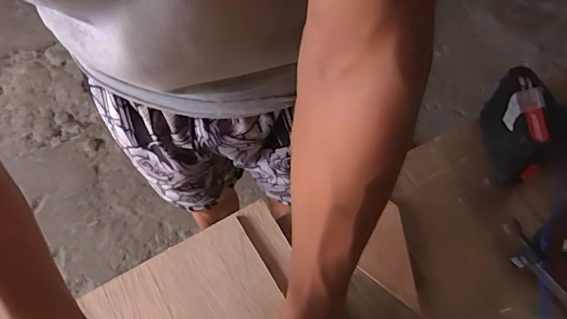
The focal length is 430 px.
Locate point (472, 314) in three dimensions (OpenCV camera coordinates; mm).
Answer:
(174, 144, 374)

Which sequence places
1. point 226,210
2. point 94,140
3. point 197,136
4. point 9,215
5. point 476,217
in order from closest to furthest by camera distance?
point 9,215 → point 476,217 → point 197,136 → point 226,210 → point 94,140

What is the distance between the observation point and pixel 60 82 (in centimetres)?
167.0

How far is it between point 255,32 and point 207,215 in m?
0.686

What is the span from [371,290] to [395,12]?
11.36 inches

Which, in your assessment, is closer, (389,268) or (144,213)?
(389,268)

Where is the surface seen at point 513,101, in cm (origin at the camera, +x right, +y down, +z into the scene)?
(23.1, -5.8, 41.3)

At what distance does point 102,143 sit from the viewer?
1.482 m

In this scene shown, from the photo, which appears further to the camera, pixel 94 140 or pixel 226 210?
pixel 94 140

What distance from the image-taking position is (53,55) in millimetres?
1749

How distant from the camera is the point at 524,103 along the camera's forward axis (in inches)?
16.07

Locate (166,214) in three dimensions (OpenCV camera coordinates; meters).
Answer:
(-0.358, 0.173, 1.344)

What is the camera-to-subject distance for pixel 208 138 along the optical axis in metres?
0.504

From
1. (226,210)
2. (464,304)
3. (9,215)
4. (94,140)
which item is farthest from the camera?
(94,140)

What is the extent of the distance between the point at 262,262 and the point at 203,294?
0.201ft

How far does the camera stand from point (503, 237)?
1.312 ft

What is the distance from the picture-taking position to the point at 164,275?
0.407 metres

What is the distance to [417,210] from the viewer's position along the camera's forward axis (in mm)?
436

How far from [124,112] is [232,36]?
0.920 feet

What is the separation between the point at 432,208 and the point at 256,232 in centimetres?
18.6

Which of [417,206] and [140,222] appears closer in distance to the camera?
[417,206]

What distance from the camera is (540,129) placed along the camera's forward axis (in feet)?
1.297

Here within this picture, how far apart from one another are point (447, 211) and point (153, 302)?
30.2cm
